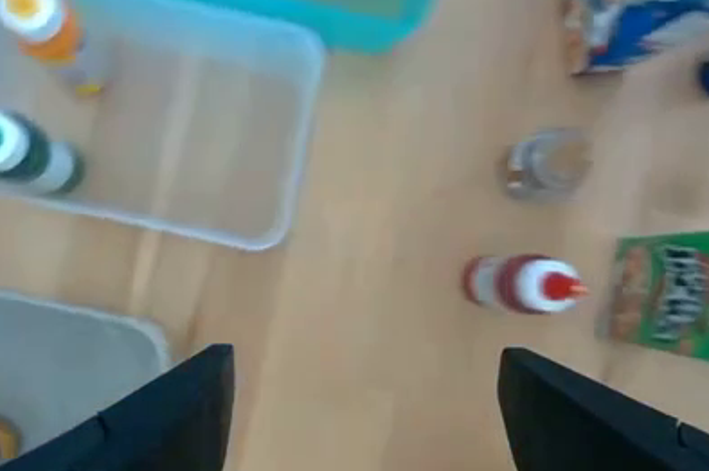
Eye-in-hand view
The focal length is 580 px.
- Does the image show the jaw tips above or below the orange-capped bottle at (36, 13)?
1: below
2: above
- 1: below
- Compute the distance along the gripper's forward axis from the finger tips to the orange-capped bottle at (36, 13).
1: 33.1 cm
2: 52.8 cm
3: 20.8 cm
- 3: 20.8 cm
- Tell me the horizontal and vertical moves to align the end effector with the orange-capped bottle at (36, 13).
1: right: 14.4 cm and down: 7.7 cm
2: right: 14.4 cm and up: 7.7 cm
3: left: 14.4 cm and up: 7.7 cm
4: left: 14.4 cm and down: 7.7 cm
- 3: left: 14.4 cm and up: 7.7 cm
